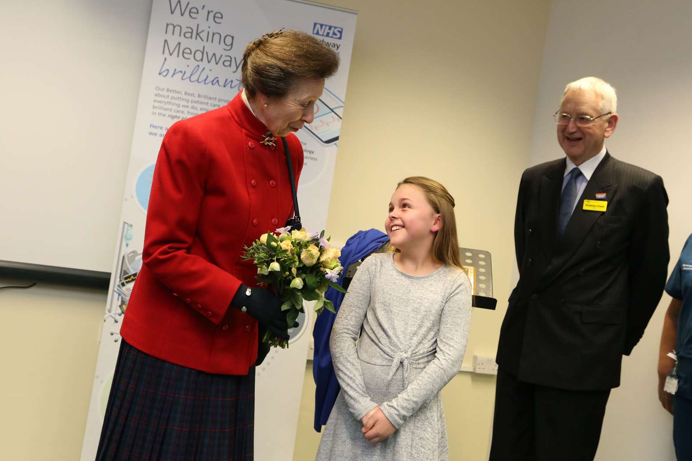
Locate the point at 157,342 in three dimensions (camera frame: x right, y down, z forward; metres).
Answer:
(-0.47, 0.28, 1.61)

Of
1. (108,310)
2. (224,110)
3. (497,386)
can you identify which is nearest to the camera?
(224,110)

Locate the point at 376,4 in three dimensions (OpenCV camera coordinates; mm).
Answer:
(178, -1328, 3752)

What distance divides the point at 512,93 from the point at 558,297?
199 cm

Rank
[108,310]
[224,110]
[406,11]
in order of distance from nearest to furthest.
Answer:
[224,110]
[108,310]
[406,11]

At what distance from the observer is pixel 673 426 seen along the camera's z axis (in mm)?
2699

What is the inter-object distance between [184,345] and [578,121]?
5.50 feet

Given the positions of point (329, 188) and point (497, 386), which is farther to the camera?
point (329, 188)

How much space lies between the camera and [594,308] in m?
2.35

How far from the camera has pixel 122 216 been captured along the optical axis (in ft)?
10.6

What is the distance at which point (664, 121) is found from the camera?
3.13 metres

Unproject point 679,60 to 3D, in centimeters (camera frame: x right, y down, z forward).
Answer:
(160, -82, 307)

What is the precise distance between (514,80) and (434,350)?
249cm

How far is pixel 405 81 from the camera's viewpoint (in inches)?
151

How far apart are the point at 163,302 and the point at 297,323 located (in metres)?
0.35

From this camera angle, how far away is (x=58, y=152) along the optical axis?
3323 mm

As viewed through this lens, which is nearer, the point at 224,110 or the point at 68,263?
the point at 224,110

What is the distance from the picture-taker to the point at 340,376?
2.04 metres

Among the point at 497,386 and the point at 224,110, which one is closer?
the point at 224,110

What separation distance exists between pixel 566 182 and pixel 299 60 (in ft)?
4.45

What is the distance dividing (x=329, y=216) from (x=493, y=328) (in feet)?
4.18

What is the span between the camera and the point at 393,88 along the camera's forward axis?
382 cm

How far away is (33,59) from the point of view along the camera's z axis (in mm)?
3276
